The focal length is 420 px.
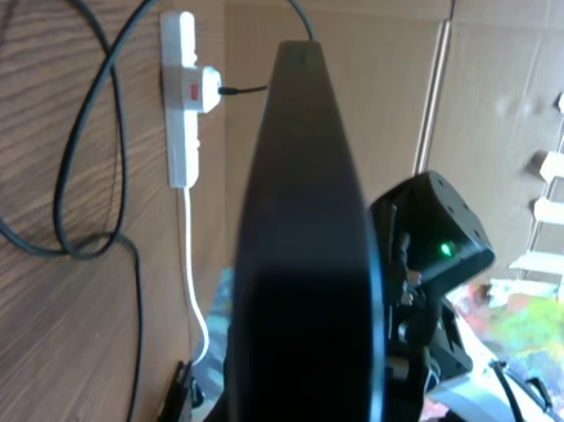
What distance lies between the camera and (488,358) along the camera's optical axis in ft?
1.113

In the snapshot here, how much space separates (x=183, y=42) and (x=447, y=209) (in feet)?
1.165

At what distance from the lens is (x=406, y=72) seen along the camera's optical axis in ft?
2.777

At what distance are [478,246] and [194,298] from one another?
1.822 ft

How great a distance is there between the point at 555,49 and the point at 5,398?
1.012m

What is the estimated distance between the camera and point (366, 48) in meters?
0.831

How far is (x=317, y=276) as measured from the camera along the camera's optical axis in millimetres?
47

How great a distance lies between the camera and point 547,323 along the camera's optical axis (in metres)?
1.097

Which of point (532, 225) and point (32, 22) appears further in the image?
point (532, 225)

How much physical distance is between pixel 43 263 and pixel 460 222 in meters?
0.262

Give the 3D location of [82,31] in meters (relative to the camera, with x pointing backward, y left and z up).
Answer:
(-0.300, 0.141, 0.128)

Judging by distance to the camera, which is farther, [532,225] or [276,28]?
[532,225]

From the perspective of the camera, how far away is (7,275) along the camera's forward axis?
0.241m

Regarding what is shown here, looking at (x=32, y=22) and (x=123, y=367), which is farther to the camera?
(x=123, y=367)

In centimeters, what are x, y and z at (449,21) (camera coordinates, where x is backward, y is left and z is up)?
(-80.4, -33.0, 37.6)

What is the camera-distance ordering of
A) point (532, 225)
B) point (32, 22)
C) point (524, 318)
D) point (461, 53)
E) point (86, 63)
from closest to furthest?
point (32, 22) < point (86, 63) < point (461, 53) < point (532, 225) < point (524, 318)

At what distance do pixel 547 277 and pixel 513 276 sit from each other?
9.1 cm

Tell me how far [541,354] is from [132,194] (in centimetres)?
121.8

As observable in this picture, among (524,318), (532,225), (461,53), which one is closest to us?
(461,53)

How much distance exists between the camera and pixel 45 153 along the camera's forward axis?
0.268 m

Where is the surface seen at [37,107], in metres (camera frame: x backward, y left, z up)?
(-0.257, 0.147, 0.063)

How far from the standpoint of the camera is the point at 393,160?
926 millimetres

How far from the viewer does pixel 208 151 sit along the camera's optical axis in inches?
29.44
